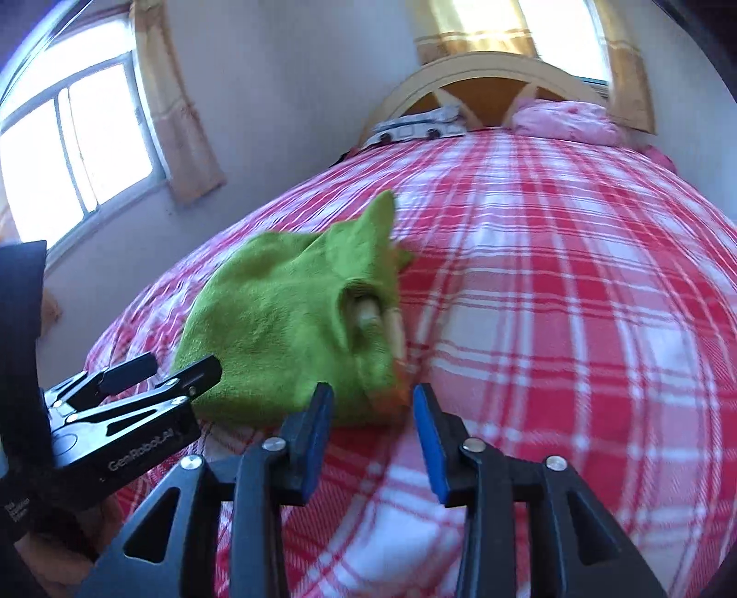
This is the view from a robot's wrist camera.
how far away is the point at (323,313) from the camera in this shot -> around 189 millimeters
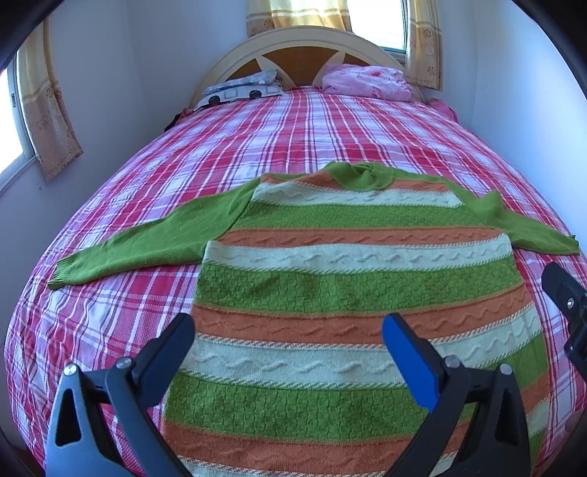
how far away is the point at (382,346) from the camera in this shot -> around 168 millimeters
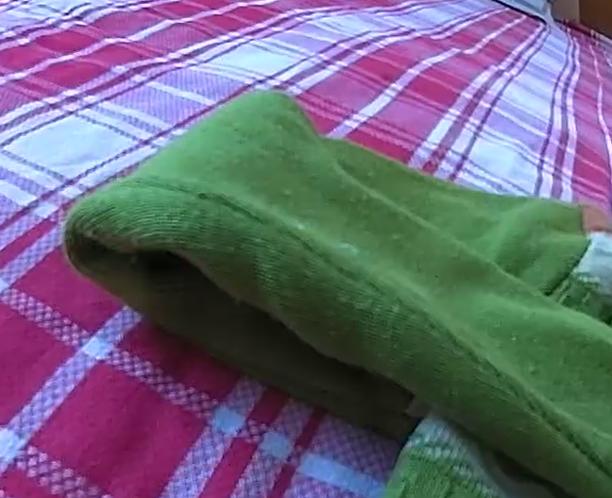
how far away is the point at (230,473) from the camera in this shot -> around 124 millimeters
